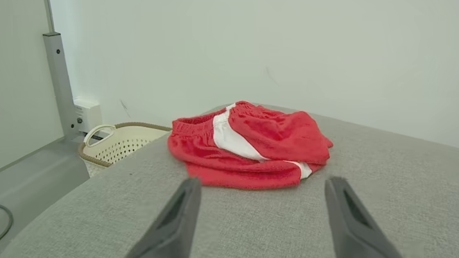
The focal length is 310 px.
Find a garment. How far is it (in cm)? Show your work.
Pixel: (251, 147)
Endpoints: (169, 137), (328, 153)
Size in the image = sqrt((328 - 169)^2 + (153 - 137)^2) = 160 px
True size: about 18.7 cm
Depth = focal length * true size / size in the image = 310 * 18.7 / 160 = 36.2 cm
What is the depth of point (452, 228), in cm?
28.5
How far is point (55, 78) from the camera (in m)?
0.835
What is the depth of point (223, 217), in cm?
29.0
